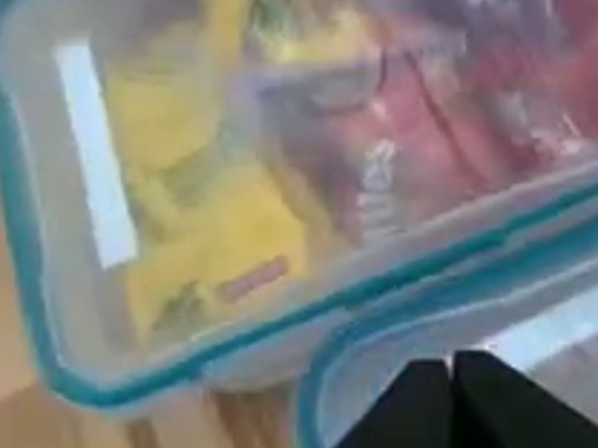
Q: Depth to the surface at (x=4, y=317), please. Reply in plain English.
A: The estimated depth of the surface at (x=4, y=317) from the camera is 39 cm.
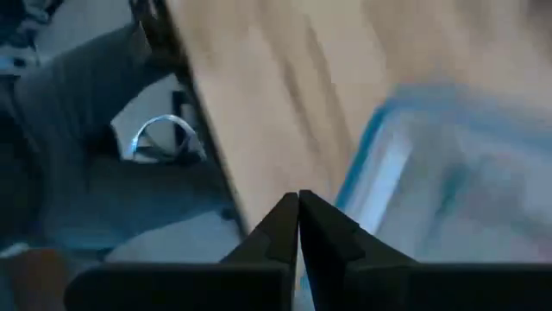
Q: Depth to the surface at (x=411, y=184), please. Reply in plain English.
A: The estimated depth of the surface at (x=411, y=184) from the camera is 23 cm.
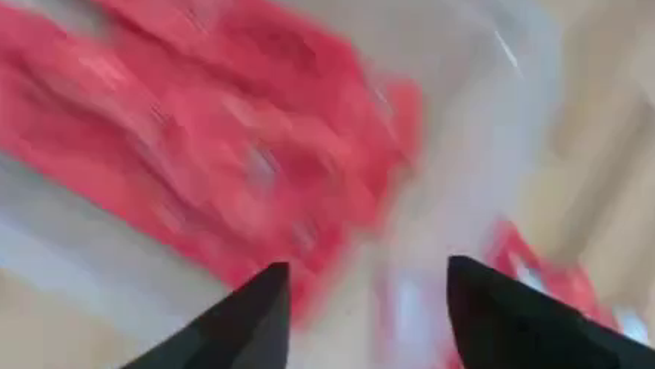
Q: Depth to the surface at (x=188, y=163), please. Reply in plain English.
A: The estimated depth of the surface at (x=188, y=163) from the camera is 19 cm.
